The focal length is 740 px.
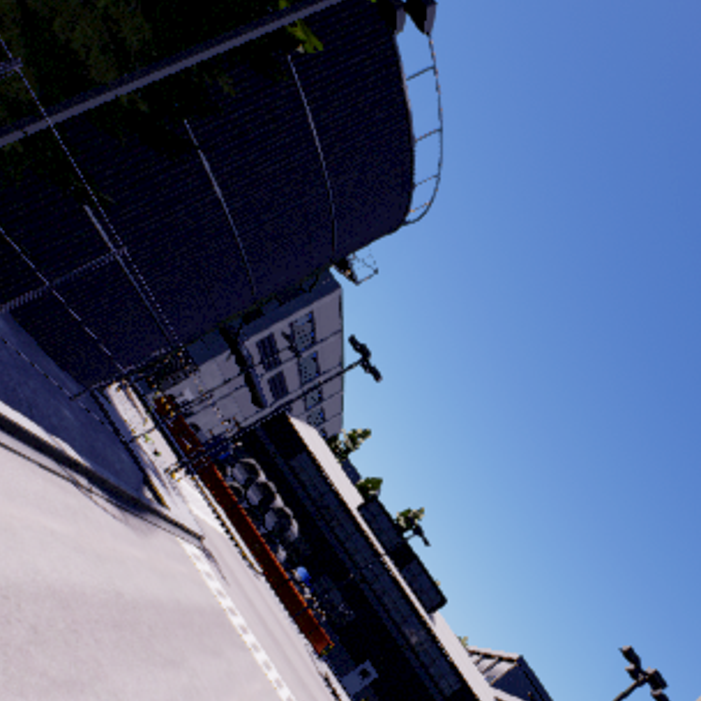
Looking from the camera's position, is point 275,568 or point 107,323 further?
point 275,568

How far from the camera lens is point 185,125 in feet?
66.5

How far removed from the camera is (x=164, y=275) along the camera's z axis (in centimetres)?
2246

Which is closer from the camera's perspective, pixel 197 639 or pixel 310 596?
pixel 197 639

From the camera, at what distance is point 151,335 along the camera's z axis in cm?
2441

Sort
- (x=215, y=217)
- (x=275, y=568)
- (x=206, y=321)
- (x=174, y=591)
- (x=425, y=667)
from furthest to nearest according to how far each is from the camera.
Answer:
(x=425, y=667) > (x=275, y=568) > (x=206, y=321) > (x=215, y=217) > (x=174, y=591)

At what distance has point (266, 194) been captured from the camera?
22374 mm

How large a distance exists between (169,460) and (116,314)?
18489 mm

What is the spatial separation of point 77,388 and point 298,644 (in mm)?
24252

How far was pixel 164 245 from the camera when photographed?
21789mm

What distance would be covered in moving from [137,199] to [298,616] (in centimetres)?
3396

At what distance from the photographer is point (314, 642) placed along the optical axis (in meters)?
47.6

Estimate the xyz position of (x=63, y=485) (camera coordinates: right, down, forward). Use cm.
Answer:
(-503, 255, 1427)

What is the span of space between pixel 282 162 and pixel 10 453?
479 inches

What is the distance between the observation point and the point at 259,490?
54.3m

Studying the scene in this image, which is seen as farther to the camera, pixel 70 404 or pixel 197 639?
pixel 70 404

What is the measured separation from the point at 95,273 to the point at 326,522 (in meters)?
40.1

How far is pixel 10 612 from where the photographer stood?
821 cm

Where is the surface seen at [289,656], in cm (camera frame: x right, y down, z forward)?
(-259, 1368, 3235)

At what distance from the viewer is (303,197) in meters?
23.1

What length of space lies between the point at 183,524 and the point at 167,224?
9.44 metres

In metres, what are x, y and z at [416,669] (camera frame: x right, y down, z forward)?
(5.08, 24.49, 53.78)

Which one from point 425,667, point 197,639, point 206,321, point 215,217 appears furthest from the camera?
point 425,667
